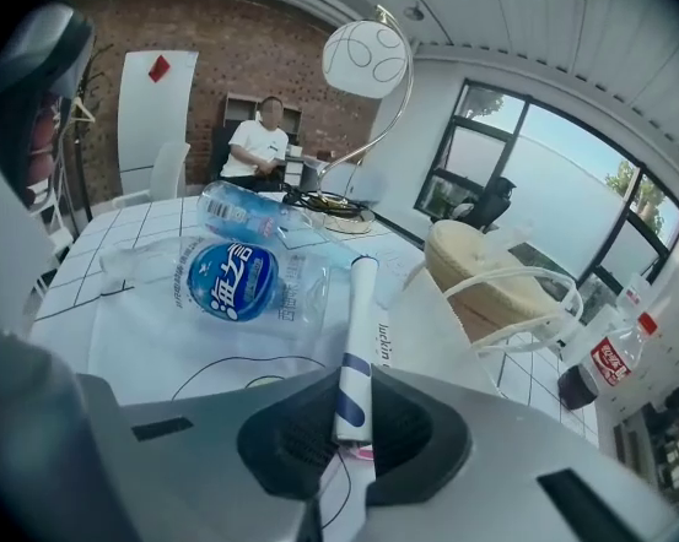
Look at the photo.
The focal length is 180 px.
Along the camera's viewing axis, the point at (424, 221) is 100.6 in out.
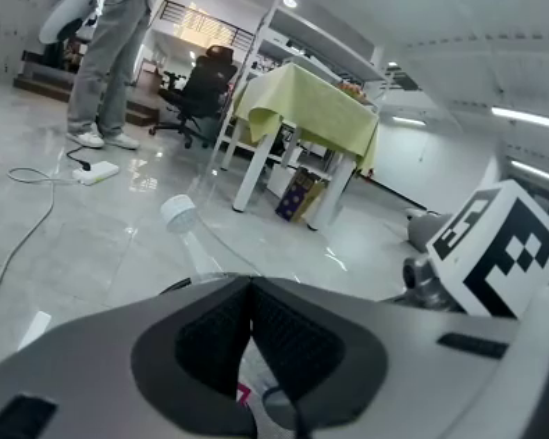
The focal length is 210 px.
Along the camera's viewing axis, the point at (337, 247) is 47.7 in out.
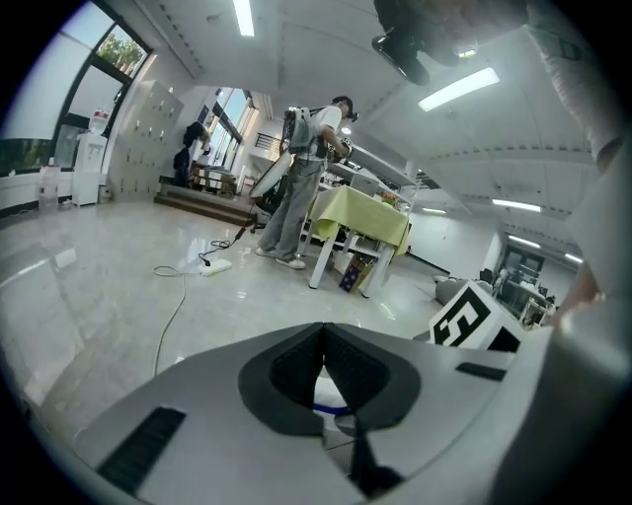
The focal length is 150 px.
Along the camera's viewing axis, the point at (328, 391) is 13.5 in out.
